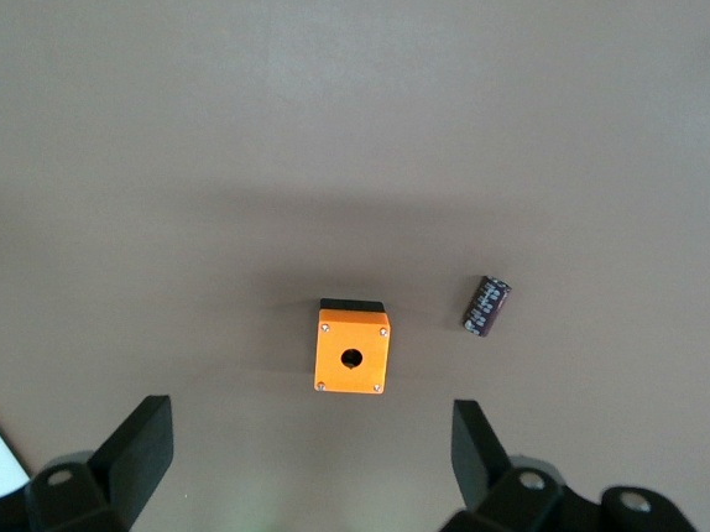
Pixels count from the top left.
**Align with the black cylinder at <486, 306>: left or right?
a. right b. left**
a

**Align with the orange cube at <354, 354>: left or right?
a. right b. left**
a

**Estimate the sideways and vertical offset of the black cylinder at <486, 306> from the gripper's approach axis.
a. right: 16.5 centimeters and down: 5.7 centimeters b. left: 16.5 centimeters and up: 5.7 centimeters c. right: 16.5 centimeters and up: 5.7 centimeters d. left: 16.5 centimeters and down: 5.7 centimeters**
a

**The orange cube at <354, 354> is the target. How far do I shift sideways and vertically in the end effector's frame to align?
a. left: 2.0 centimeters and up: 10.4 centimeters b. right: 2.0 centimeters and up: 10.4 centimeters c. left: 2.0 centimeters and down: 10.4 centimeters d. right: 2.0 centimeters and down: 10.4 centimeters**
d

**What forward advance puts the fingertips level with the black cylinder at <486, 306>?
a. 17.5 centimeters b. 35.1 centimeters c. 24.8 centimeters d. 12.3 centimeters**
b

